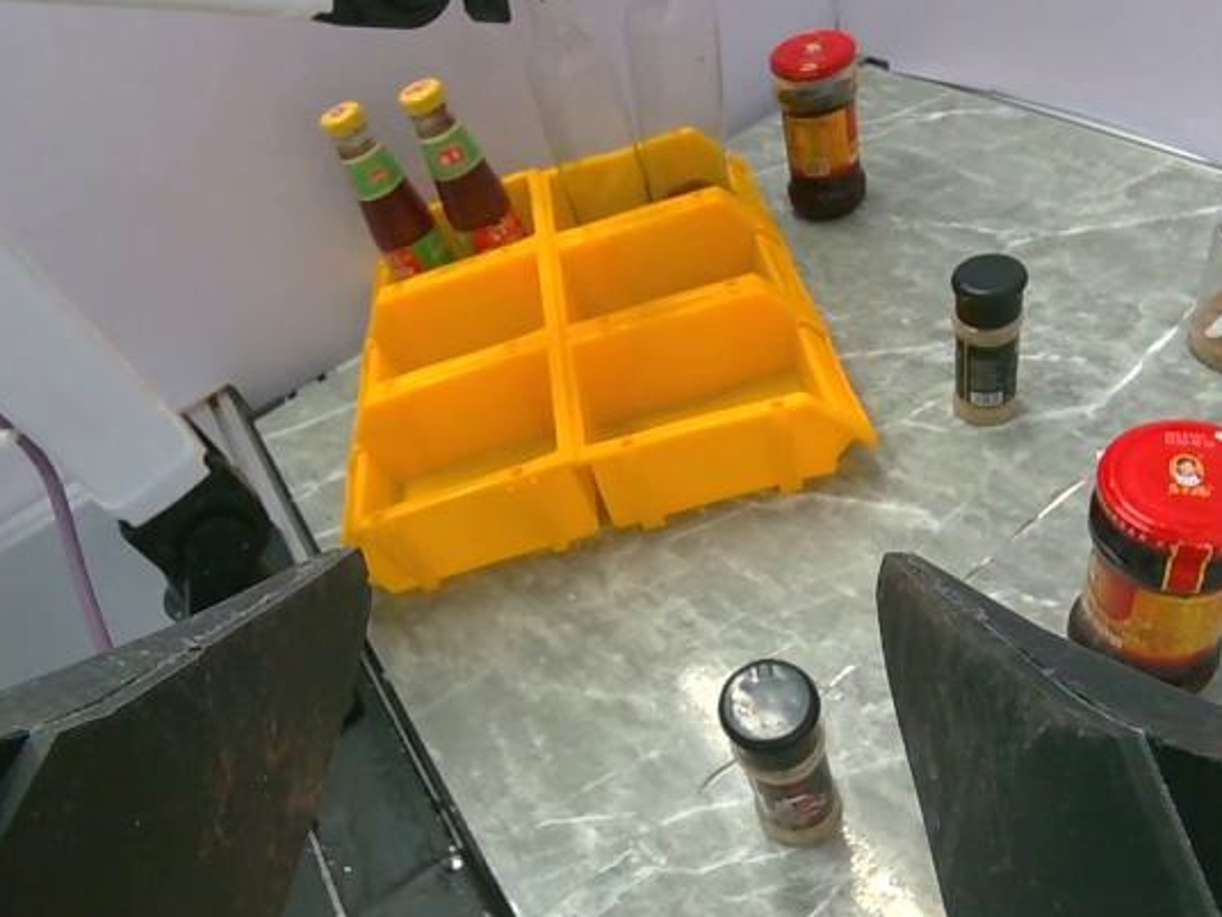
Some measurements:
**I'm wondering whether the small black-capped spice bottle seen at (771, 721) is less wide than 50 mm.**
yes

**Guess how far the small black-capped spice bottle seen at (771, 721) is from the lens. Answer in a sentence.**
The small black-capped spice bottle seen at (771, 721) has a depth from the camera of 353 mm.

